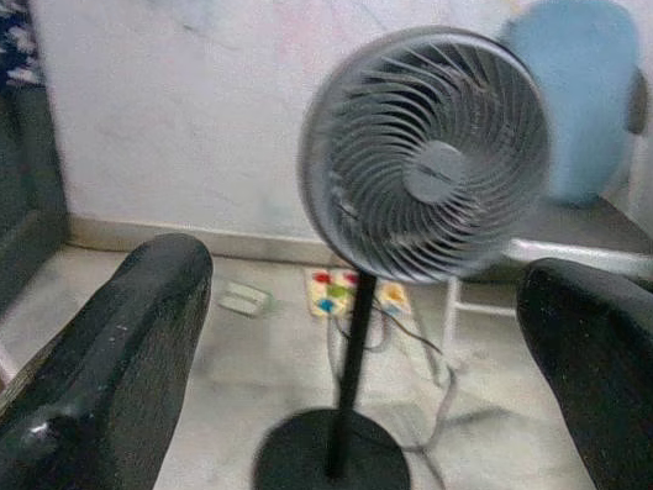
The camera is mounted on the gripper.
The camera sees point <285, 480> at a depth of 87.9 cm.
In camera coordinates, point <304, 170> has a depth of 49.8 cm.
Ranking point <36, 27> and point <498, 199> by depth, the farther comes out as point <36, 27>.
The camera sees point <499, 137> at a depth of 49.7 cm.
In the real scene, point <36, 27> and point <498, 199> are separated by 110.7 cm, point to point.
Point <354, 203> appears at a camera distance of 50.8 cm.
Point <604, 312> sits 7.4 cm from the camera.
The vector from point <499, 137> to point <604, 312> has a length of 45.7 cm.
